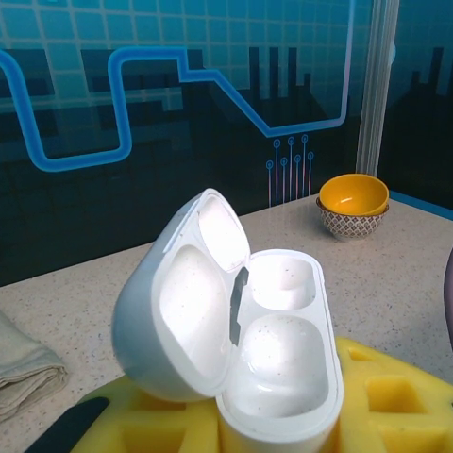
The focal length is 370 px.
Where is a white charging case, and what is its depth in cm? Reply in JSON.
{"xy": [224, 323], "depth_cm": 6.7}
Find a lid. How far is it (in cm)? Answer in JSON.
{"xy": [192, 268], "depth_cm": 6.7}
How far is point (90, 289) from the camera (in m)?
0.489
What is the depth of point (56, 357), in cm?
34.7
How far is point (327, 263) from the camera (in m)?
0.552
